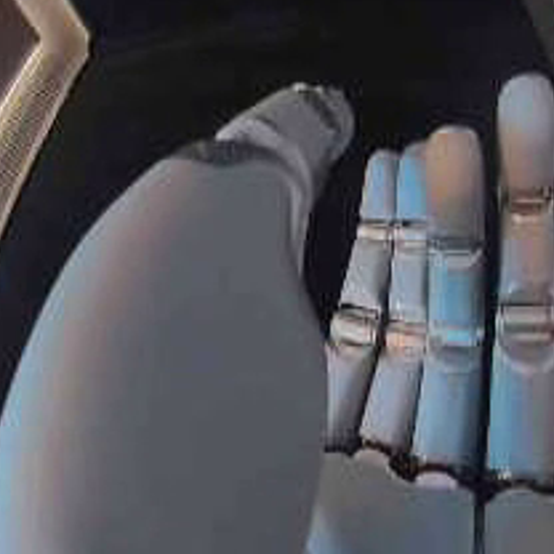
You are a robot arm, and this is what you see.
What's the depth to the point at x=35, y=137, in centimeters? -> 123.6 centimeters.
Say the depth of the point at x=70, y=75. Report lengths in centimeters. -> About 131.5 centimeters from the camera.
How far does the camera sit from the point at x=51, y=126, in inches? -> Approximately 50.4 inches.
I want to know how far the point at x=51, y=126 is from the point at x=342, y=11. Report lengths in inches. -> It comes to 47.6 inches.
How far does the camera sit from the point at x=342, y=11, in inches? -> That's 34.0 inches.
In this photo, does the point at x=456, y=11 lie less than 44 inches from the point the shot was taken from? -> Yes.
